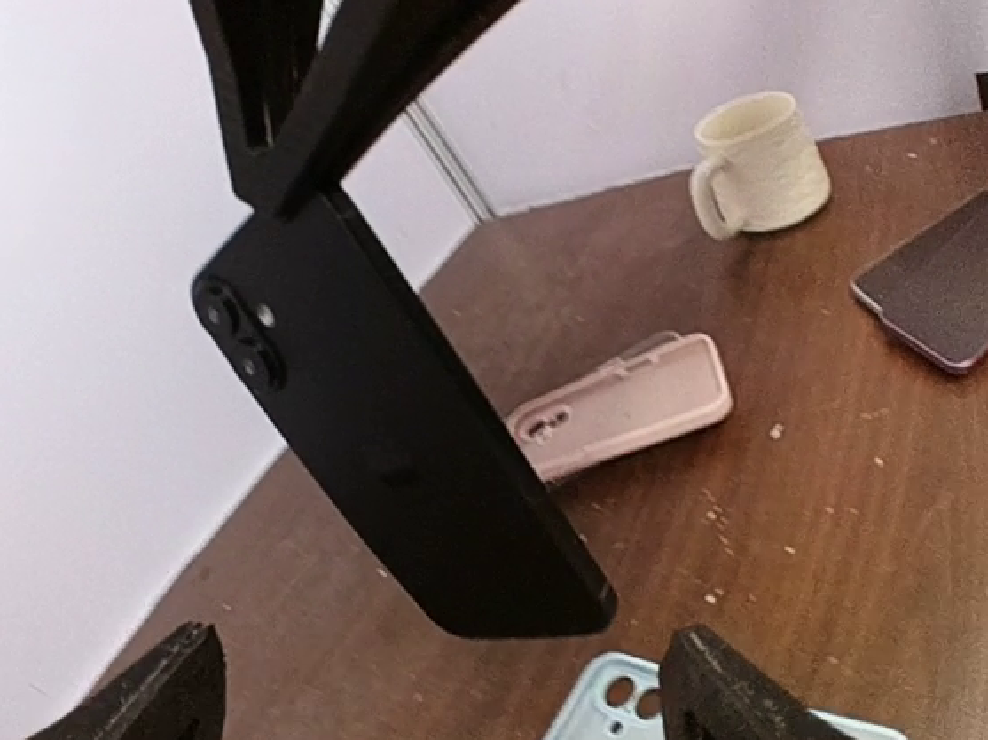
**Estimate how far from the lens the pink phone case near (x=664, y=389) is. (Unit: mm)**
About 353 mm.

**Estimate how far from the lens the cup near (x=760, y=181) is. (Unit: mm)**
About 401 mm.

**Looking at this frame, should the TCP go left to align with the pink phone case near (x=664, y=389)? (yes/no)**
No.

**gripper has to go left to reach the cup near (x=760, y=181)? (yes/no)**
No.

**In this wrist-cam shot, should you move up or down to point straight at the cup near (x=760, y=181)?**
Up.

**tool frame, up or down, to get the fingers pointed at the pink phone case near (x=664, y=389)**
Down.

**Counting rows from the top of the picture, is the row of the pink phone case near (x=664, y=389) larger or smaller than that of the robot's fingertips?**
Smaller.

